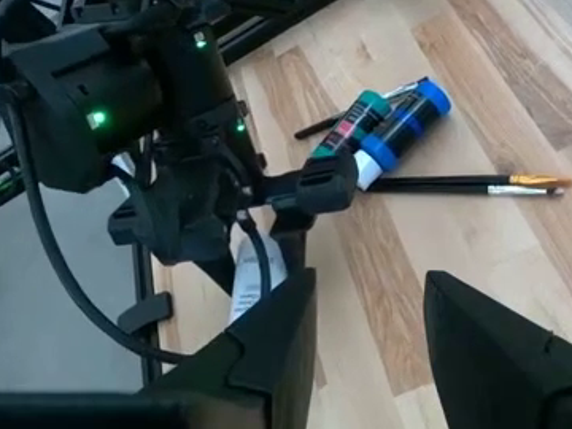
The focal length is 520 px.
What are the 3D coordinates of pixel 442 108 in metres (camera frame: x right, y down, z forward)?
(0.127, -0.085, 0.406)

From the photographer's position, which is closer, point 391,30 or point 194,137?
point 194,137

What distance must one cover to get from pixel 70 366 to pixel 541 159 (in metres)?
1.662

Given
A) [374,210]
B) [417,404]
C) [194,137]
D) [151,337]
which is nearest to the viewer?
[194,137]

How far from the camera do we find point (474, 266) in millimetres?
359

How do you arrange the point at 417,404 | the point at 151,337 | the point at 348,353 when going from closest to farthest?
the point at 417,404
the point at 348,353
the point at 151,337

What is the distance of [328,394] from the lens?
372 mm

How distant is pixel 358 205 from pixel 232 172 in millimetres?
143

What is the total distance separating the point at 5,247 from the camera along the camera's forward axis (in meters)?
2.143

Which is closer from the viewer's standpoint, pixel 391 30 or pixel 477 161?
pixel 477 161

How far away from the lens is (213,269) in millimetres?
391

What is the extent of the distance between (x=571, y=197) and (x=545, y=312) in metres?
0.084

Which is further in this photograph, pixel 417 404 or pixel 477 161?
pixel 477 161

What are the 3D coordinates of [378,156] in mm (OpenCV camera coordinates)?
(74, -46, 405)

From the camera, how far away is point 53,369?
1718mm

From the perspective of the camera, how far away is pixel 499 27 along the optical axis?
0.435 metres

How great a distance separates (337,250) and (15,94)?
0.253 metres

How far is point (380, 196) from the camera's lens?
42.1cm

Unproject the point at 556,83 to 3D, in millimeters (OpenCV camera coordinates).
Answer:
(213, -103, 388)

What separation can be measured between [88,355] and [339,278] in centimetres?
147.8

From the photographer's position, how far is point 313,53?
53.5 cm

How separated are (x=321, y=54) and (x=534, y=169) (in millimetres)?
253

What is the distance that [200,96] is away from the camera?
31.3 cm
